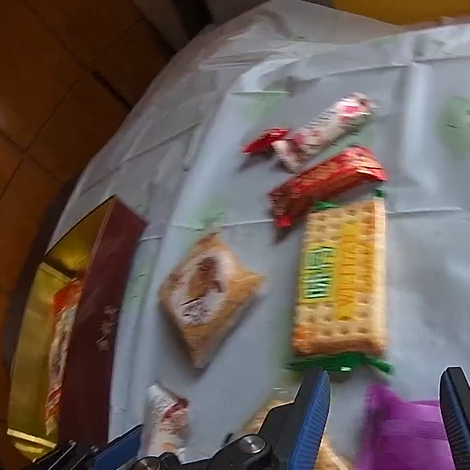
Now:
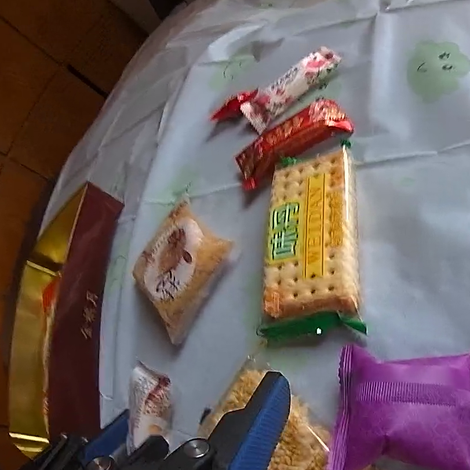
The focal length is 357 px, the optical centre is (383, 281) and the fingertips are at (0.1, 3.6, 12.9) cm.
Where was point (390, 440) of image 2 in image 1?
out of view
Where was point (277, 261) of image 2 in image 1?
[310, 300]
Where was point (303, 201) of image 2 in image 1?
[337, 246]
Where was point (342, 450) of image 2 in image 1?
out of view
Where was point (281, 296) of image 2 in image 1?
[312, 334]
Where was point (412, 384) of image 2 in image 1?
[433, 422]
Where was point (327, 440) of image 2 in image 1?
out of view
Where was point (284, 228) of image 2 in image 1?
[318, 270]
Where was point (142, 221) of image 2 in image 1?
[169, 244]
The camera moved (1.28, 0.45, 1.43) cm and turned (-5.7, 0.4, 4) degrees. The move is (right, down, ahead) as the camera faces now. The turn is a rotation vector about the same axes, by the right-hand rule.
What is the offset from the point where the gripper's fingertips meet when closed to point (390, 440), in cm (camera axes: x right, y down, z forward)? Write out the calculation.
Match in image 1: out of view, so can't triangulate
Depth ≈ 11.8 cm
Right of the camera ≈ 0.2 cm
Down from the camera ≈ 5.6 cm
Offset = (right, down, depth) − fingertips = (0.2, 5.6, 11.8) − (0.1, 3.6, 12.9) = (0.1, 2.0, -1.1) cm
Is that point where the fingertips would close? maybe
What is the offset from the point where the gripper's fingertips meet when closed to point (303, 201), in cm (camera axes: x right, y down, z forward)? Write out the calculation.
Match in image 1: (337, 246)
Lens distortion: too large to triangulate
Depth ≈ 17.8 cm
Right of the camera ≈ -4.2 cm
Down from the camera ≈ -4.1 cm
Offset = (right, down, depth) − fingertips = (-4.2, -4.1, 17.8) − (0.1, 3.6, 12.9) = (-4.3, -7.7, 4.9) cm
Is that point where the fingertips would close? no
